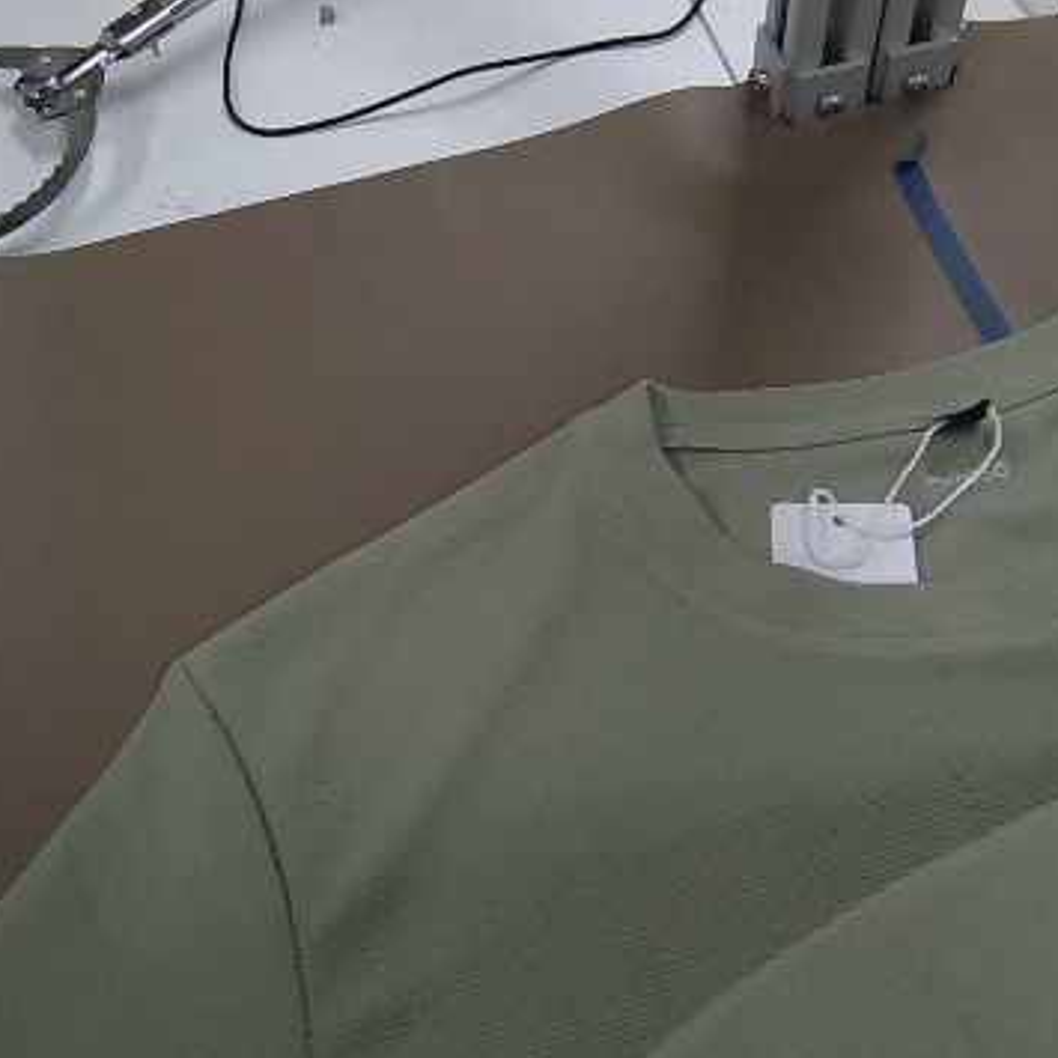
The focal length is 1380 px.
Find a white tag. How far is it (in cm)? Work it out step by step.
Position in the image: (883, 558)
Opposite edges: (773, 543), (913, 543)
Apparent span = 913 − 773 = 140 px
Physical span ≈ 4.0 cm
Distance = focal length × physical span / apparent span = 1380 × 4.0 / 140 = 39.4 cm
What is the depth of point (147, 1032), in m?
0.347
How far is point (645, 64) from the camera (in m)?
0.691
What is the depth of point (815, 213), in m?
0.478
